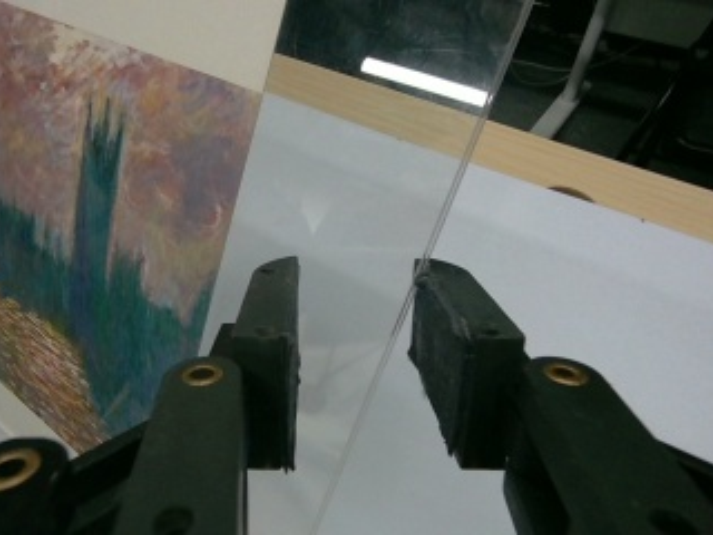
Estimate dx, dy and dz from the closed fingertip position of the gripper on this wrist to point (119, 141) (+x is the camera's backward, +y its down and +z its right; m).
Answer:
(-0.010, -0.040, -0.062)

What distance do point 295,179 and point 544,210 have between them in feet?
1.06

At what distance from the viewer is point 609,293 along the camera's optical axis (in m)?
0.33

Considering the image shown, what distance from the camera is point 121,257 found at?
0.13 metres

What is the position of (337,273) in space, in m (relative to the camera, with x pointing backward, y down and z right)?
(-0.096, 0.001, -0.004)

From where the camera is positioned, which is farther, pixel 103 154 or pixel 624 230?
pixel 624 230

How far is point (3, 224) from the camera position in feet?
0.53

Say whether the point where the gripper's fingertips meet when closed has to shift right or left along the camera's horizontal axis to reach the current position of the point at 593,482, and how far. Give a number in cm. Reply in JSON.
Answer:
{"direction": "right", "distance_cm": 2.6}

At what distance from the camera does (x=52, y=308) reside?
158mm

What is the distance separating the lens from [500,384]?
7.6 cm

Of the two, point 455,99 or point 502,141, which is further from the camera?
point 502,141

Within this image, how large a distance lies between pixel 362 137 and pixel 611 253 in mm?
316

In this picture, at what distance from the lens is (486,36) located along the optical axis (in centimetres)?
7.9

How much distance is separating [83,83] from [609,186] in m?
0.42

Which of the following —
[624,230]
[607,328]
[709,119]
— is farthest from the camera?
[709,119]

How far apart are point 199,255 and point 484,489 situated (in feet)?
0.67

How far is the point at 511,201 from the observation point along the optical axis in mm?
384

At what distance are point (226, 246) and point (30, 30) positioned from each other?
107mm

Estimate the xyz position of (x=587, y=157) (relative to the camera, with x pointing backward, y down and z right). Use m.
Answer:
(-0.462, -0.101, 0.210)

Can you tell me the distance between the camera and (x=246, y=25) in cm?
9.4

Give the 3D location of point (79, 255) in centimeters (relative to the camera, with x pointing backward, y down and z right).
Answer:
(-14.3, -0.4, -8.6)

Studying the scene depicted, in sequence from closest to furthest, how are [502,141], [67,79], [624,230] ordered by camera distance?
[67,79], [624,230], [502,141]

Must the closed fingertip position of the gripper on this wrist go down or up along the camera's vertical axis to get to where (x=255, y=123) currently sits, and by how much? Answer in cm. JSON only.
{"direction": "up", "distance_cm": 3.6}

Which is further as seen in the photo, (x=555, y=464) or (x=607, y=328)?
(x=607, y=328)

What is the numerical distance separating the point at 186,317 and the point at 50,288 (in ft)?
0.23

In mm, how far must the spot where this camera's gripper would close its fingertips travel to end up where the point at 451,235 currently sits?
260

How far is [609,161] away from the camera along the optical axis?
0.46 m
